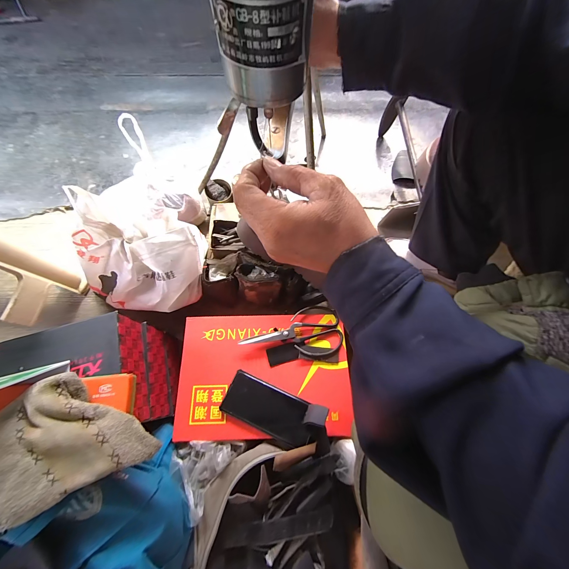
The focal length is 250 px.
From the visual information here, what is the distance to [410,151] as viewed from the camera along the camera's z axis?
2.468 ft

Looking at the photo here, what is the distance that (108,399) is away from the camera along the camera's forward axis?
32.9 cm

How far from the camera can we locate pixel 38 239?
706 mm

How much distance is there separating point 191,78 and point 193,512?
1320mm

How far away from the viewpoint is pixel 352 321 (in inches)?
8.29

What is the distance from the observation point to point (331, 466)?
40.8 centimetres

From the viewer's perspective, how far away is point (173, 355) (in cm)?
54.5

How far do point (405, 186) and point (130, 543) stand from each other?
0.959 m

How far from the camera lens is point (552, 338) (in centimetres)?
22.6

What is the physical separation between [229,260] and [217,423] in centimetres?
33.7

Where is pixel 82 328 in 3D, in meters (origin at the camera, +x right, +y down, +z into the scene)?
(-0.310, 0.068, 0.391)

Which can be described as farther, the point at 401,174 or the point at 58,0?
the point at 58,0

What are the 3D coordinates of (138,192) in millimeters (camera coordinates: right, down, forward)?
(-375, -236, 655)

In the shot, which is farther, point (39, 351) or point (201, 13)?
point (201, 13)

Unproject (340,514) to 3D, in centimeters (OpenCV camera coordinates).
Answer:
(9.1, 37.4, 41.5)

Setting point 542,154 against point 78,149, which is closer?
point 542,154

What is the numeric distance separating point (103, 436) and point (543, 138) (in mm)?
598

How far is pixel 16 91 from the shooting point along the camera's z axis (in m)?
0.894

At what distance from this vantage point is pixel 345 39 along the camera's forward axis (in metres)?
0.263

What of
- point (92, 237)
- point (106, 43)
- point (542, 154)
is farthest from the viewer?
point (106, 43)

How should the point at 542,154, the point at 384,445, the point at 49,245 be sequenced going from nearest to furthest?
the point at 384,445, the point at 542,154, the point at 49,245

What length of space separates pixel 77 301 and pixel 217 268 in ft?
1.245

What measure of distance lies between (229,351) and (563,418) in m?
0.444
